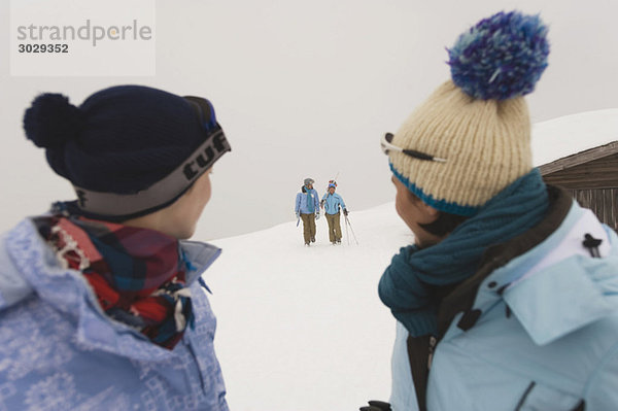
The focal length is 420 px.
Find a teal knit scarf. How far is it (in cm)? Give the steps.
Position in the image: (458, 253)
Opposite edges: (390, 309), (543, 183)
Apparent span = √((543 − 390)² + (309 − 183)²) = 198 px
True span ≈ 29.8 cm
Depth = focal length × true span / apparent span = 420 × 29.8 / 198 = 63.2 cm
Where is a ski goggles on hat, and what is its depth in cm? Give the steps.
Position in the image: (170, 180)
Opposite edges: (94, 213), (221, 133)
Apparent span = √((221 − 94)² + (213 − 133)²) = 150 px
True span ≈ 23.7 cm
Depth = focal length × true span / apparent span = 420 × 23.7 / 150 = 66.4 cm
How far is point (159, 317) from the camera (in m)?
0.614
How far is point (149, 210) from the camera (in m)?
0.648
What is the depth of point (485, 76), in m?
0.625
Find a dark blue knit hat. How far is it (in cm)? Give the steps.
Position in the image: (127, 145)
Opposite edges: (28, 137), (228, 149)
Apparent span = √((228 − 28)² + (149 − 137)²) = 200 px
True span ≈ 29.4 cm
Depth = focal length × true span / apparent span = 420 × 29.4 / 200 = 61.7 cm
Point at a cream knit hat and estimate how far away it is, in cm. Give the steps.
Position in the image: (476, 116)
Opposite edges: (433, 205), (525, 15)
Apparent span = √((525 − 433)² + (205 − 15)²) = 211 px
True span ≈ 32.3 cm
Depth = focal length × true span / apparent span = 420 × 32.3 / 211 = 64.3 cm
